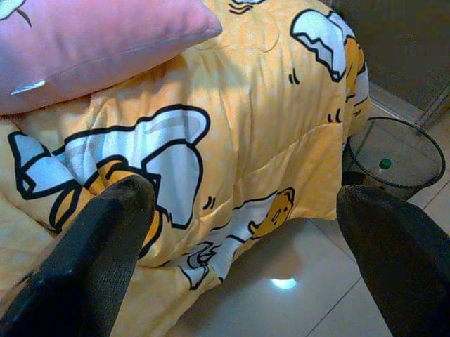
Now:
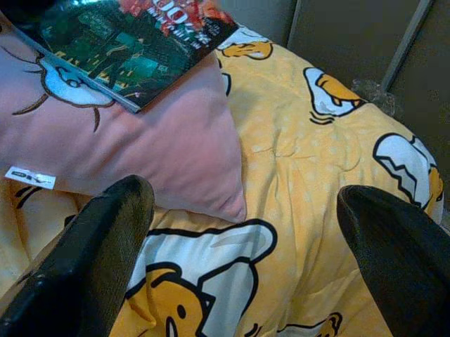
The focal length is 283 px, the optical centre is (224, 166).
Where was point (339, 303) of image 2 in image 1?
[287, 177]
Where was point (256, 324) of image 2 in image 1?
[210, 196]
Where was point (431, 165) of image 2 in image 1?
[347, 36]
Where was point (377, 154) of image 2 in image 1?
[294, 31]
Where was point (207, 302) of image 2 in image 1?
[155, 180]
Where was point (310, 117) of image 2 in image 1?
[229, 8]
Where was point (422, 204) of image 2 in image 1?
[340, 72]
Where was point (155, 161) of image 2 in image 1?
[70, 61]
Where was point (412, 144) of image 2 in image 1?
[328, 17]
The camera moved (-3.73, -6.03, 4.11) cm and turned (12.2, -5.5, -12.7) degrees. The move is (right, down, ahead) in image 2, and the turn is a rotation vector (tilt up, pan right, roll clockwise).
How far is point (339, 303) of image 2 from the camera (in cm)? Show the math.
In image 1: (287, 177)
Lens distortion: small
Corrected for the turn = (287, 177) rotated by (-12.2, 5.5, 12.7) degrees = (308, 257)
Parallax in y = 257 - 303 = -46 px
Pixels from centre = 257 - 166 = 91 px
Depth = (focal length * move down - pixels from centre * move ahead) / parallax = (283 * (-6.03) - 91 * 4.11) / (-46) = (-1706.49 - 374.01) / (-46) = -2080.5 / (-46) = 45.2 cm
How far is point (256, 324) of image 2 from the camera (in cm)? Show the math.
In image 1: (210, 196)
Lens distortion: small
Corrected for the turn = (210, 196) rotated by (-12.2, 5.5, 12.7) degrees = (224, 258)
Parallax in y = 258 - 324 = -66 px
Pixels from centre = 258 - 166 = 92 px
Depth = (focal length * move down - pixels from centre * move ahead) / parallax = (283 * (-6.03) - 92 * 4.11) / (-66) = (-1706.49 - 378.12) / (-66) = -2084.61 / (-66) = 31.6 cm
